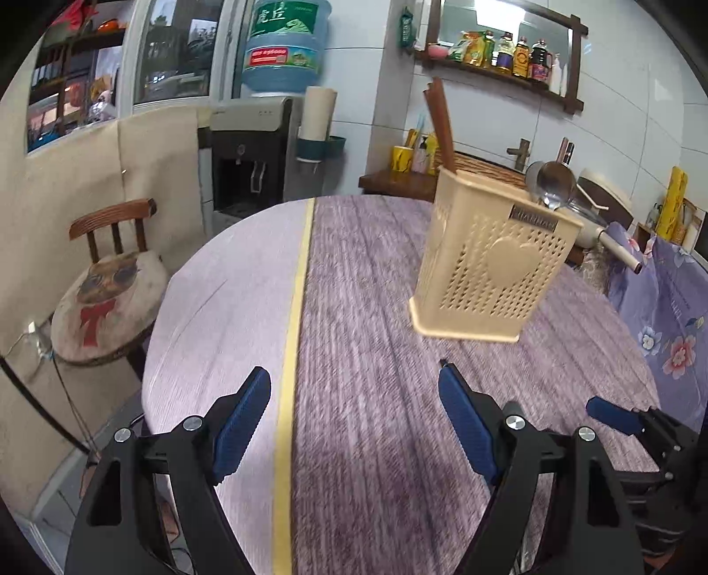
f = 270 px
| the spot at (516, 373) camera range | 230 mm |
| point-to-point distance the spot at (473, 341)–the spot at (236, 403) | 244 mm |
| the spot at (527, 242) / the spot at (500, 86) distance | 1133 mm |
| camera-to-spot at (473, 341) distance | 262 mm |
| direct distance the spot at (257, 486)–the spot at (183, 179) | 917 mm |
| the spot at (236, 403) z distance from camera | 82 mm |
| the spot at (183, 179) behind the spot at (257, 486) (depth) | 576 mm |
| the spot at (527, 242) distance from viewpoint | 191 mm |
